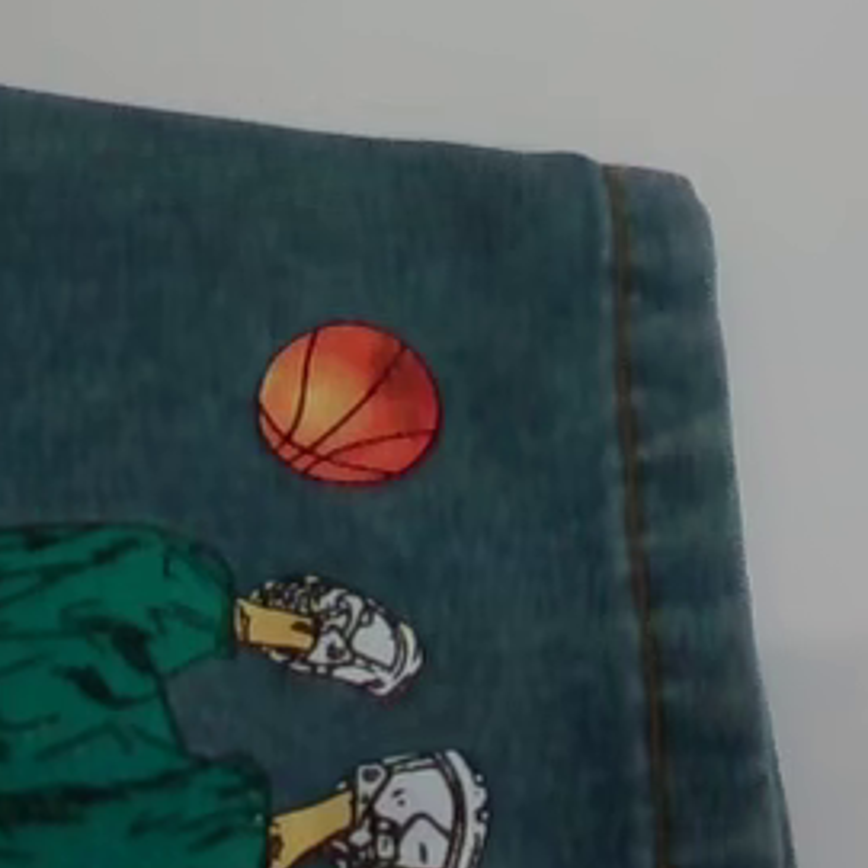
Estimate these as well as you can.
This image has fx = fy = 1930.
[request] I'd like to know the width of the ball at 347,401. Report lengths in m.
[reply] 0.027 m.
